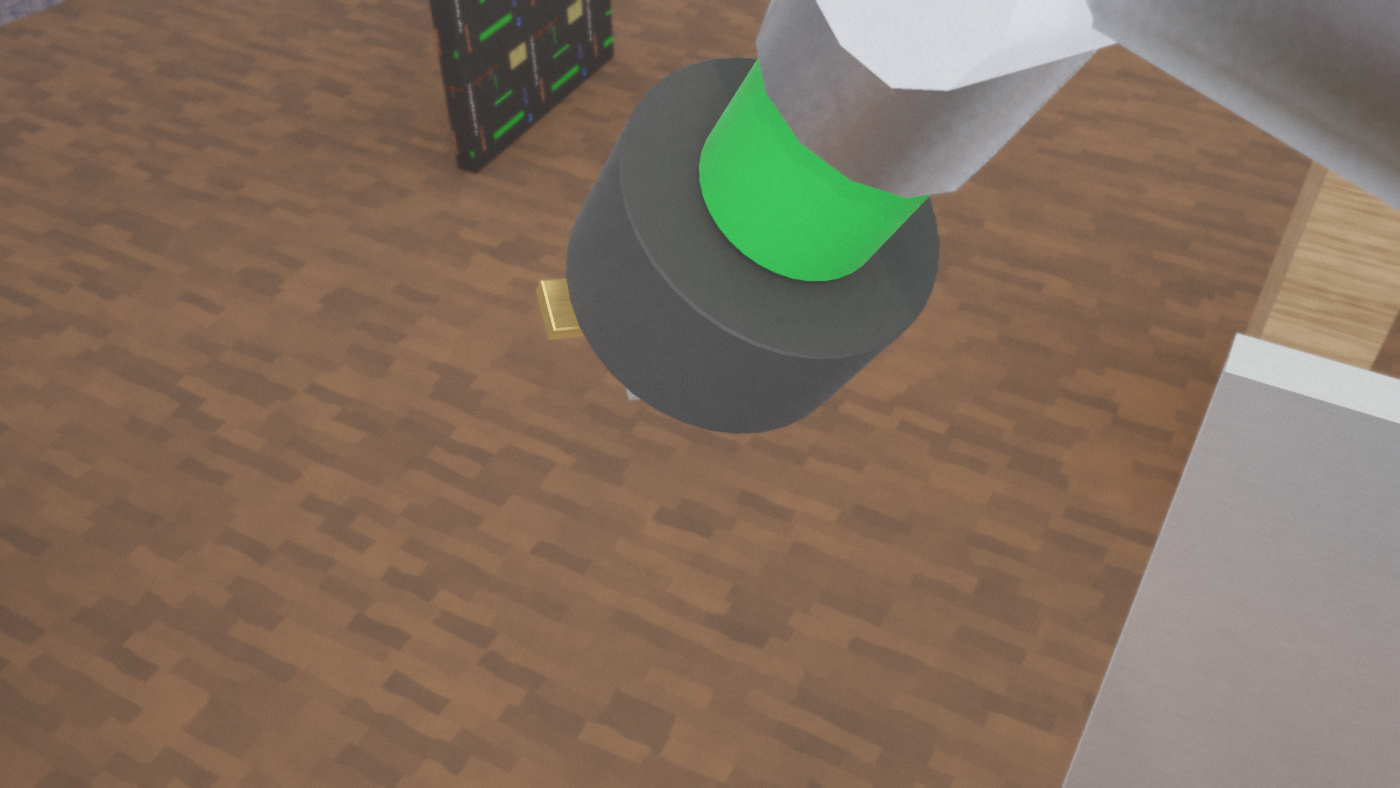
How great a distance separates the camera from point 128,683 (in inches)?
51.41

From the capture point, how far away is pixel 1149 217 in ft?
6.243

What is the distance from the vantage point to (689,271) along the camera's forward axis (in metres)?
0.269

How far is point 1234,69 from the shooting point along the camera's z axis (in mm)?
144

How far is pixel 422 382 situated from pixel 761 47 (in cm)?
145.7

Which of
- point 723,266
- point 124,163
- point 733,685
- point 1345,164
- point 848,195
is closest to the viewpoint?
point 1345,164

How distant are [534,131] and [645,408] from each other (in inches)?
28.27

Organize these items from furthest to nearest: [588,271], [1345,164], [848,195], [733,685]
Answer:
[733,685] > [588,271] > [848,195] > [1345,164]

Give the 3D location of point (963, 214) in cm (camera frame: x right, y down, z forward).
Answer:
(41.2, -28.1, 191.3)

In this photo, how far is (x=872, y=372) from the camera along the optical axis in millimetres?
1650

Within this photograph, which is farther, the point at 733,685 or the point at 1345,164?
the point at 733,685

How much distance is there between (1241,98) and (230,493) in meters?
1.506

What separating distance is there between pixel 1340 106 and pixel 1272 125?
0.019 m

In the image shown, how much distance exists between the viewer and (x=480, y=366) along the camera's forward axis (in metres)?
1.667

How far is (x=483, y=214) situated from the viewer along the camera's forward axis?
192.6 centimetres

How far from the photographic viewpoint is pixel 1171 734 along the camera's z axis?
48.8cm

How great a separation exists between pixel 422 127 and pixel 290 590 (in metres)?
0.995

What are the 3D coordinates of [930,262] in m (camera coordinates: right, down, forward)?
(0.056, -0.032, 0.297)

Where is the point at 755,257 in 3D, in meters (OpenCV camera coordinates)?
(0.012, -0.030, 0.272)

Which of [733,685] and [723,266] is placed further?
[733,685]

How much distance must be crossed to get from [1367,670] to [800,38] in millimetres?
328

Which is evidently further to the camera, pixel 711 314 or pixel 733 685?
pixel 733 685

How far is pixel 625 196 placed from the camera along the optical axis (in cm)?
27.2
